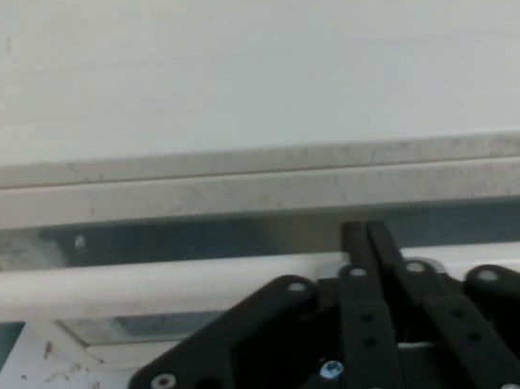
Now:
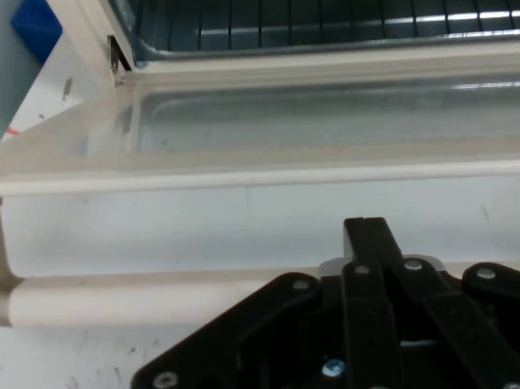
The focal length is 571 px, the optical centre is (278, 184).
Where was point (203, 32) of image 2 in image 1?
hidden
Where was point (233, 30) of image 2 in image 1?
hidden
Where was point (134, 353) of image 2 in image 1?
out of view
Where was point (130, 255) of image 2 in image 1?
out of view
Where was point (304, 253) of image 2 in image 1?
out of view
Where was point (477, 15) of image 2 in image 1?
hidden
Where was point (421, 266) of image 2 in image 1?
on the gripper
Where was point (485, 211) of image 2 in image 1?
out of view
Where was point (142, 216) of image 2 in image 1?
out of view
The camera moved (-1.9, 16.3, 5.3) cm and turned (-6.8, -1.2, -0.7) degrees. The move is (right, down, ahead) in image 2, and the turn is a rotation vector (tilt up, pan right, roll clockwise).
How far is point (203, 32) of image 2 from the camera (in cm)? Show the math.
In image 1: hidden, so can't triangulate
Depth ≈ 47.5 cm
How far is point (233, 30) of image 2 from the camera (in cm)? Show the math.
In image 1: hidden, so can't triangulate
Depth ≈ 47.5 cm
